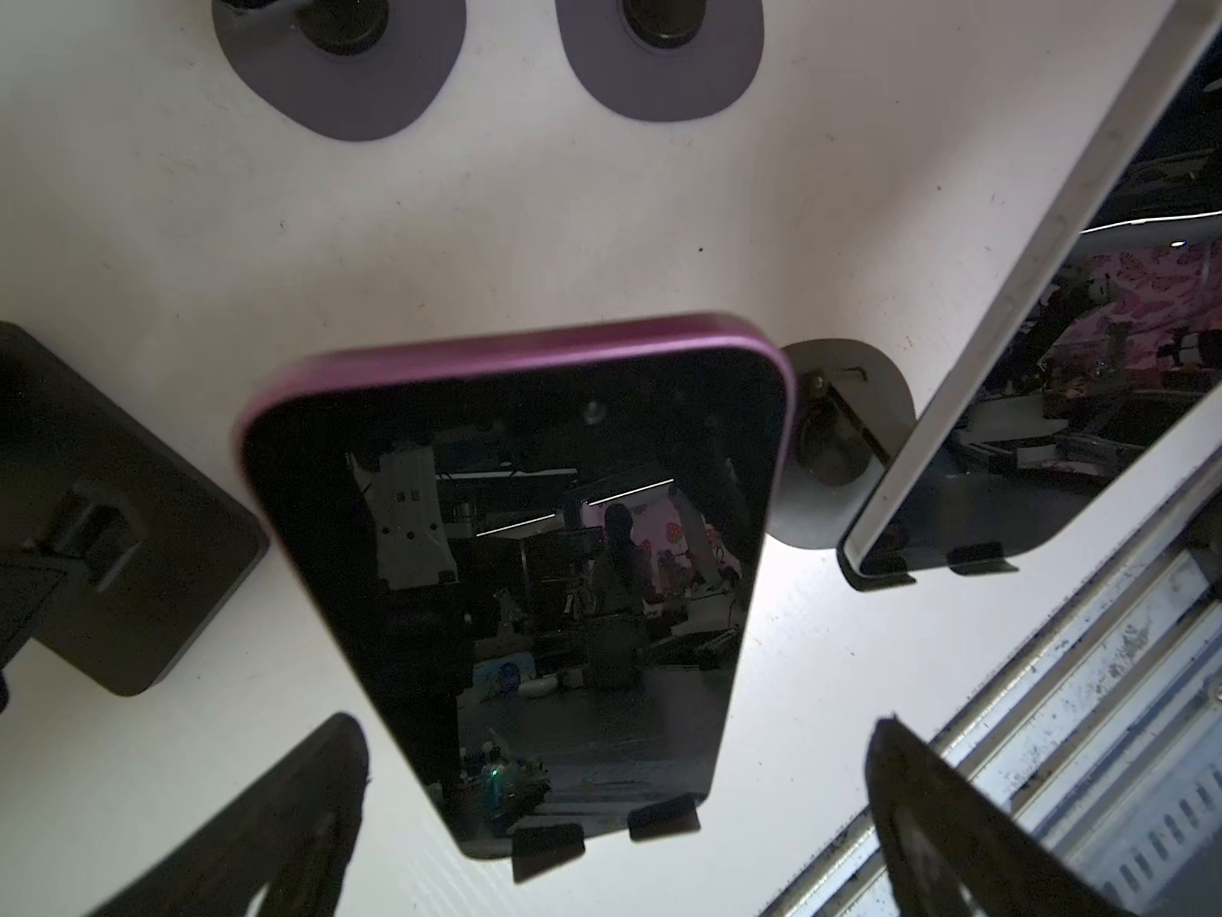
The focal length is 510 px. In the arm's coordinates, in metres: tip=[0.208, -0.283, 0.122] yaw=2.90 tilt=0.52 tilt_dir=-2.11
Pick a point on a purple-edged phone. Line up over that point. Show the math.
Purple-edged phone: pixel (514, 494)
Where the gripper would land: (607, 712)
Gap right in the image ≈ -0.018 m
Gap up in the image ≈ 0.045 m
Image right, in the arm's axes = (cos(yaw), sin(yaw)) = (cos(2.90), sin(2.90)) = (-0.971, 0.239)
Image up, in the arm's axes = (-sin(yaw), cos(yaw)) = (-0.239, -0.971)
Move = gap right * image right + gap up * image up = -0.018 * (-0.971, 0.239) + 0.045 * (-0.239, -0.971) = (0.007, -0.048) m
New position = tip + move = (0.208, -0.283) + (0.007, -0.048) = (0.215, -0.331) m
Length of the move = sqrt(0.007^2 + (-0.048)^2) = 0.049 m
Lined up before the move (within 0.02 m)? 0.049 >= 0.02, so no
